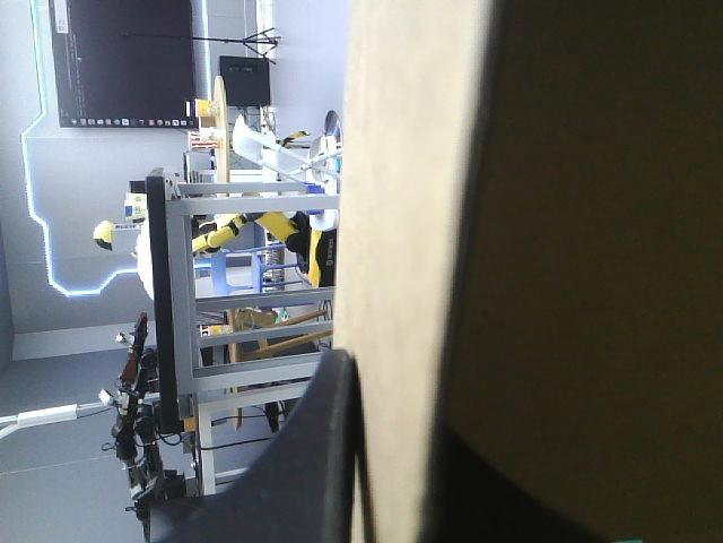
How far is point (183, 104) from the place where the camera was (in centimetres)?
591.5

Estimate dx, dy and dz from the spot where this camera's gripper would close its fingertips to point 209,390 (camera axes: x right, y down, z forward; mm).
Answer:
(-552, 516, 1971)

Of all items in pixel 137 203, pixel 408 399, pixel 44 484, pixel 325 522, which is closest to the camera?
pixel 325 522

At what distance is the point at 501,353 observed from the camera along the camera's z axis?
7.8 cm

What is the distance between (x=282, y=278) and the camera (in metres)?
5.907

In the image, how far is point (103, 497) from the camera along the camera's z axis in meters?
4.033

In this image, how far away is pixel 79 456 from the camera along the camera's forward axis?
444.3 cm

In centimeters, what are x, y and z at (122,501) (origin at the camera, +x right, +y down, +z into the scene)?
(-165.9, 182.4, 399.4)

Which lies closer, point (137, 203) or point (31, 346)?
point (137, 203)

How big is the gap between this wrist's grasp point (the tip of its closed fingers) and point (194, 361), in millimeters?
2096

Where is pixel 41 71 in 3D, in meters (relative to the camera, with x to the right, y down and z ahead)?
(-3.073, -1.676, 5.495)

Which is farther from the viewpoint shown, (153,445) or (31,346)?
(31,346)

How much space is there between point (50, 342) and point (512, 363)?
6.744 m

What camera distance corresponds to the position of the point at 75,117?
5.655 m

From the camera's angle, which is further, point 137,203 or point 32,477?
point 32,477

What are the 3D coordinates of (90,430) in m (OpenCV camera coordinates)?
(-2.229, 1.563, 4.728)

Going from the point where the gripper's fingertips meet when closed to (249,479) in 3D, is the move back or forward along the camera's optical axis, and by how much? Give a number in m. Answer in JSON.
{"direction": "back", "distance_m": 0.048}

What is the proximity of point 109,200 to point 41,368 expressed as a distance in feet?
5.865

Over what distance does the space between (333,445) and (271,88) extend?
6069 millimetres

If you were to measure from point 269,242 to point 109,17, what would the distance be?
2727 mm

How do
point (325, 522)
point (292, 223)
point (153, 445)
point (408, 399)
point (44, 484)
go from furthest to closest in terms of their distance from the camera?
point (292, 223)
point (44, 484)
point (153, 445)
point (408, 399)
point (325, 522)

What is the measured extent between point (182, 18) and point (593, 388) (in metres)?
6.416

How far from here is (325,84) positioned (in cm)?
424.5

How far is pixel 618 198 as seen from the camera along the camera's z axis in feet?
0.244

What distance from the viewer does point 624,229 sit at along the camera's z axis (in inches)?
2.94

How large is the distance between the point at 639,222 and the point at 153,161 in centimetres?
634.6

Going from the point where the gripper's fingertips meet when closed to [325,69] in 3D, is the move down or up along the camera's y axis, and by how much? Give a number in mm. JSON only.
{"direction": "up", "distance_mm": 1350}
